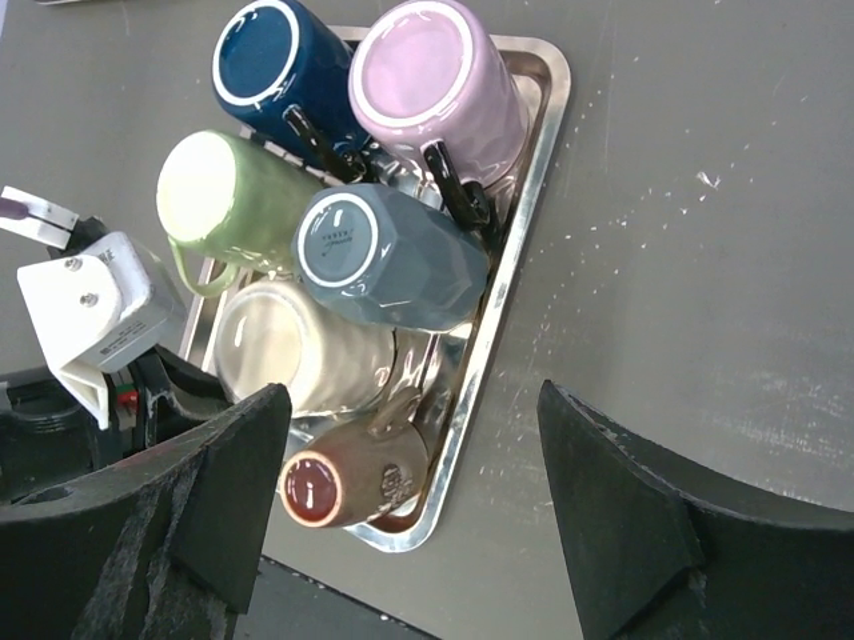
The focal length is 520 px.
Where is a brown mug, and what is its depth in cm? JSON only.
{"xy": [366, 466], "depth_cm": 29.4}
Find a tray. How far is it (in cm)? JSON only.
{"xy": [446, 363], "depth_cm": 35.0}
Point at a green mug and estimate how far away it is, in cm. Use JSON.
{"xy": [232, 203], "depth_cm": 32.2}
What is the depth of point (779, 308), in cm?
27.6
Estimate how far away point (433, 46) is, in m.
0.276
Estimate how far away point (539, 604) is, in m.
0.315
